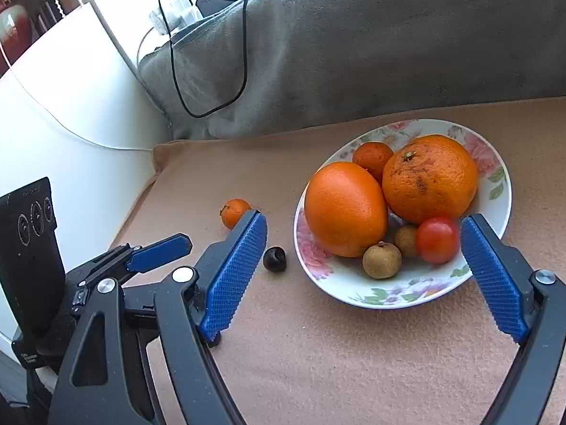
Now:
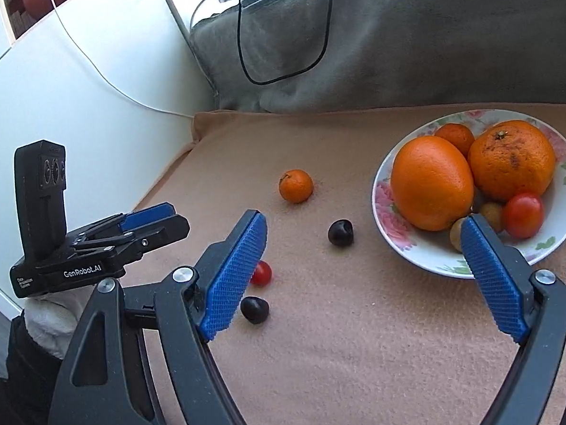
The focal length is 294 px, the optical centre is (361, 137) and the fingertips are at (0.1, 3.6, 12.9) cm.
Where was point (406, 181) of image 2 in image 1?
[314, 213]
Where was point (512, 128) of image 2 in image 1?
[422, 147]
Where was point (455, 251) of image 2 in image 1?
[371, 278]
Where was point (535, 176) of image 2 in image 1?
[446, 198]
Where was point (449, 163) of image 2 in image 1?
[354, 192]
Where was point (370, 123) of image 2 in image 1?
[303, 142]
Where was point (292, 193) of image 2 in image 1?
[232, 222]
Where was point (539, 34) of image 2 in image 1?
[457, 33]
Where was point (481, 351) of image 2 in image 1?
[401, 376]
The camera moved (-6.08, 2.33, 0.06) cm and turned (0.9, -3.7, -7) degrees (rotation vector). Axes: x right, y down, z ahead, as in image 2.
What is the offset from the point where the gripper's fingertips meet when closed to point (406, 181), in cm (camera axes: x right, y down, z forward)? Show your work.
In image 1: (314, 213)
Lens distortion: small
Without the rotation = (314, 213) rotated by (-0.9, 3.7, 7) degrees = (324, 212)
Shift in x = 324 - 406 = -82 px
Pixels from centre = 324 - 361 = -37 px
Depth = (focal length × move right - pixels from centre × move ahead) / shift = (294 × (-6.08) - (-37) × 0.06) / (-82) = (-1787.52 - (-2.22)) / (-82) = -1785.3 / (-82) = 21.8 cm
Right of the camera = (x - centre x) × depth / focal length = (406 - 361) × 21.8 / 294 = 3.3 cm
Down from the camera = (y - centre y) × depth / focal length = (181 - 137) × 21.8 / 294 = 3.3 cm
Offset = (right, down, depth) - fingertips = (3.3, 3.3, 21.8) - (0.1, 3.6, 12.9) = (3.2, -0.3, 8.9) cm
Between the fingers? no
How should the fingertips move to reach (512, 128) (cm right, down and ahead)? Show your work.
In image 1: (422, 147)
Lens distortion: too large to triangulate
Estimated depth ≈ 20.5 cm
Right of the camera ≈ 11.7 cm
Down from the camera ≈ -0.7 cm
Offset = (right, down, depth) - fingertips = (11.7, -0.7, 20.5) - (0.1, 3.6, 12.9) = (11.6, -4.3, 7.6) cm
Between the fingers? no
